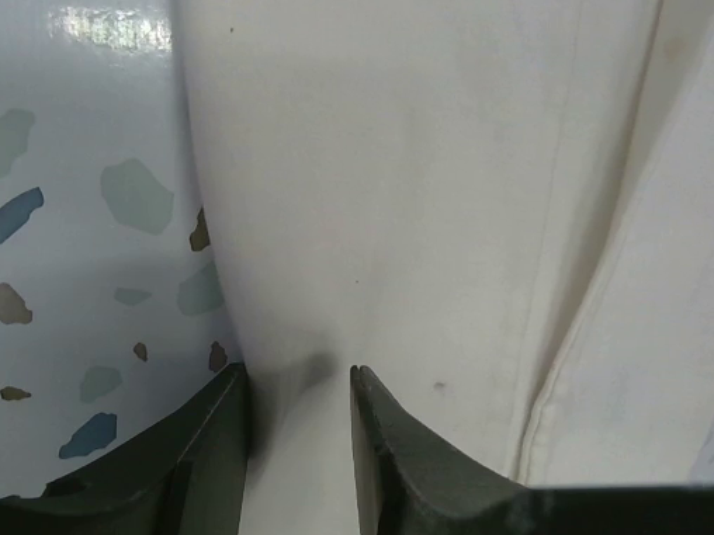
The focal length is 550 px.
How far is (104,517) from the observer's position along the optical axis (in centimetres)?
5.0

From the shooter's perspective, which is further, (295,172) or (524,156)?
(524,156)

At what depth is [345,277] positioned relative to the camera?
157 mm

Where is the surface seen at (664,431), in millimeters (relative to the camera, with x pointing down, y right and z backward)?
(79, 148, -267)

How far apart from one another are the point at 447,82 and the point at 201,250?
0.082 metres

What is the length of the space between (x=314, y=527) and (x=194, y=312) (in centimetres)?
9.0

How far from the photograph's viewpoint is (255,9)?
0.124m

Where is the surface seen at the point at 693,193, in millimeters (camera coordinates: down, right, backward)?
(-29, 131, -220)

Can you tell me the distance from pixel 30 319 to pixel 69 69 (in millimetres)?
55

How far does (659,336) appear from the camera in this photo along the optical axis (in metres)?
0.240

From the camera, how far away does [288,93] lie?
0.134 meters

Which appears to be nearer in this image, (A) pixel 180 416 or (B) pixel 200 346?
(A) pixel 180 416

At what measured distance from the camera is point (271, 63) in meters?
0.130

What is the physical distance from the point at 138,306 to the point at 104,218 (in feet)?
0.075

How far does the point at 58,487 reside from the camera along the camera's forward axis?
68mm

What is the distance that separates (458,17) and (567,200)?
0.244 feet

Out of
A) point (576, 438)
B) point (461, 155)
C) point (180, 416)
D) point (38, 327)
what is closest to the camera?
point (180, 416)

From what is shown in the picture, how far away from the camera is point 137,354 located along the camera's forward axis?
13.3 cm

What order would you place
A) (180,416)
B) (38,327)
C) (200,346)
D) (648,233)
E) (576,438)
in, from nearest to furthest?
(180,416) < (38,327) < (200,346) < (648,233) < (576,438)

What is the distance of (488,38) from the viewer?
15.8cm

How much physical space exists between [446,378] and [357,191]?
75 mm

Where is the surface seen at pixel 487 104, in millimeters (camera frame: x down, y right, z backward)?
(-48, 38, -165)

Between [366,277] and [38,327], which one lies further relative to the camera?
[366,277]
